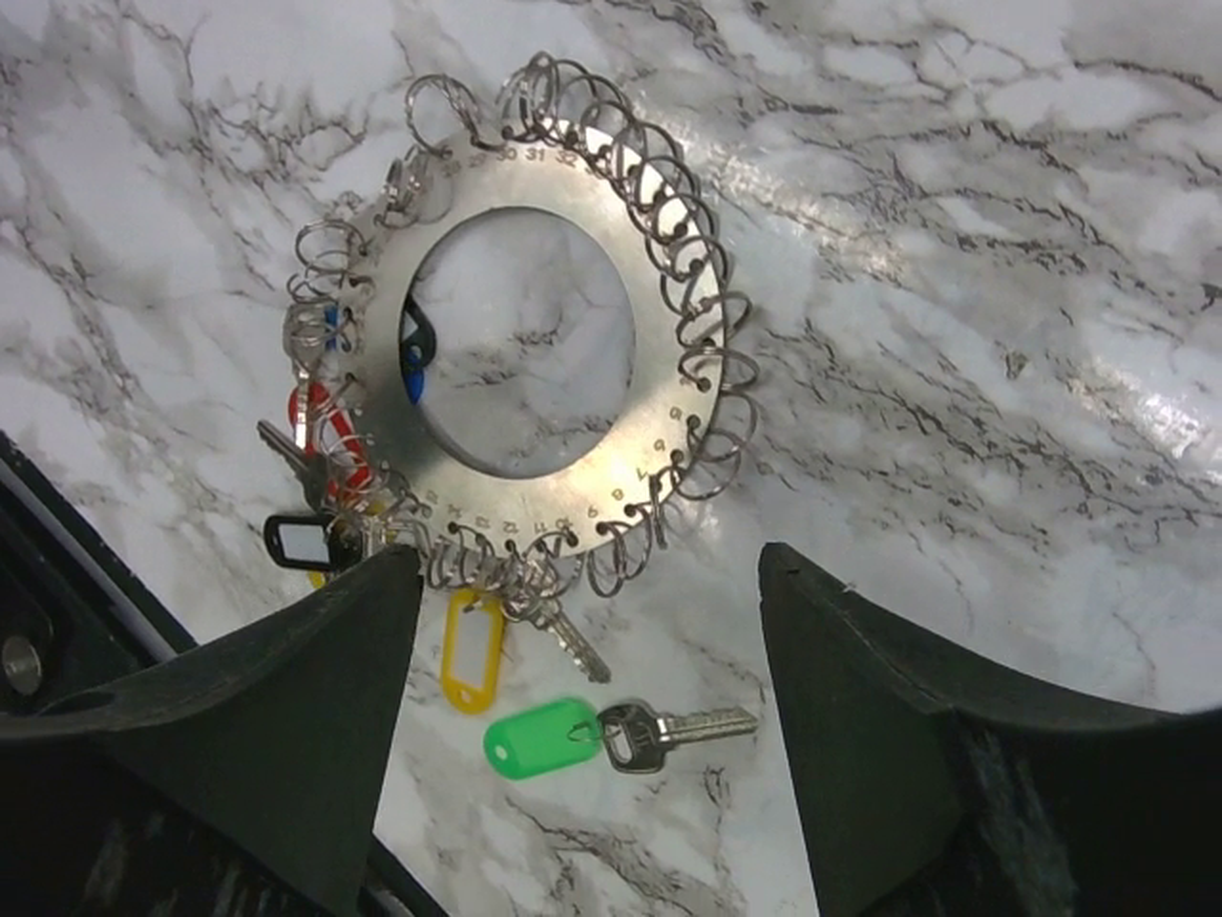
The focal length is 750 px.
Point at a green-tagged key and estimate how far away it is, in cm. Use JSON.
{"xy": [548, 736], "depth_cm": 25.5}
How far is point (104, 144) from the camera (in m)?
0.314
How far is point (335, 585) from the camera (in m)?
0.118
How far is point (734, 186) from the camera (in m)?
0.212
